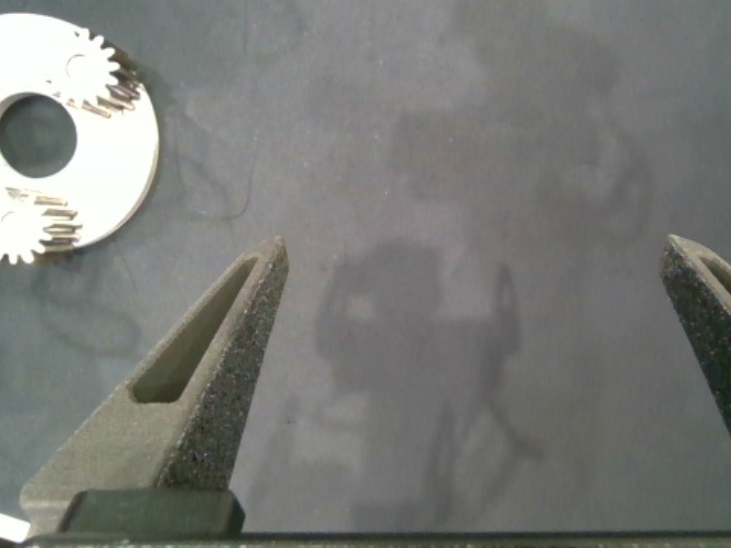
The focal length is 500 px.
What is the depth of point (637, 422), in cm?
33.4
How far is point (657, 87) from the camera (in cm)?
31.9
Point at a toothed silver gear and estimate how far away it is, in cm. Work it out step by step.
Pixel: (31, 227)
Edges: (21, 260), (36, 193)
Size in the image = sqrt((36 - 21)**2 + (260 - 193)**2) = 69 px
True size ~ 4.1 cm
Distance from the camera = focal length * true size / size in the image = 500 * 4.1 / 69 = 29.7 cm
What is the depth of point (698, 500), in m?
0.341
